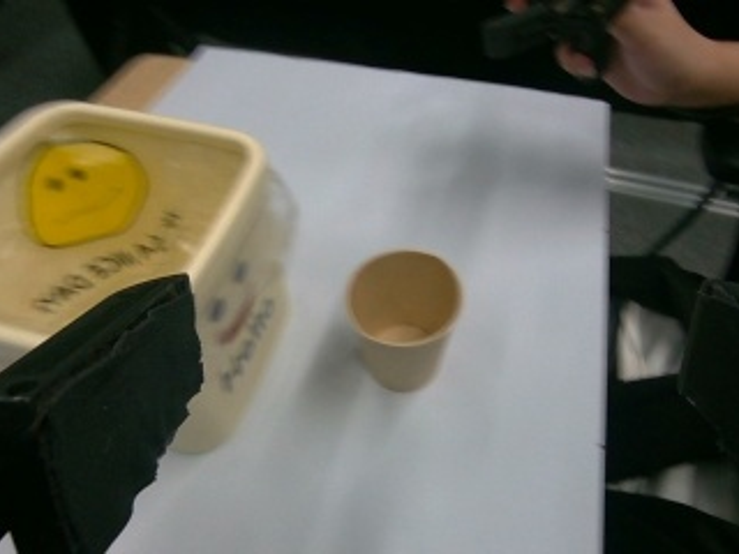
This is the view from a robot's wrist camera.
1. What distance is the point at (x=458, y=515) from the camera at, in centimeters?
30.2 centimeters
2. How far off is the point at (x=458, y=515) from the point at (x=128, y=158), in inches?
12.3 inches
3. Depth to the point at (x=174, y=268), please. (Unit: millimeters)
374 millimeters
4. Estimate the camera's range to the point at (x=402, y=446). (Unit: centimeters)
33.0 centimeters
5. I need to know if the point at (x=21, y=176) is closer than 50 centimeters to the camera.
yes
